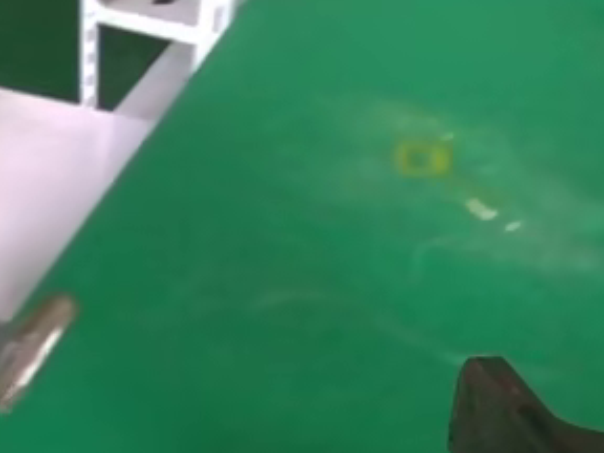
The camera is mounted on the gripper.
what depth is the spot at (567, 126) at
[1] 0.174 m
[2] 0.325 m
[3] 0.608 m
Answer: [3]
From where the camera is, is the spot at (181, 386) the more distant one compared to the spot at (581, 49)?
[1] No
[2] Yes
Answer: [1]
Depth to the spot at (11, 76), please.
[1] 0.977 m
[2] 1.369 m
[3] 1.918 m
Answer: [3]
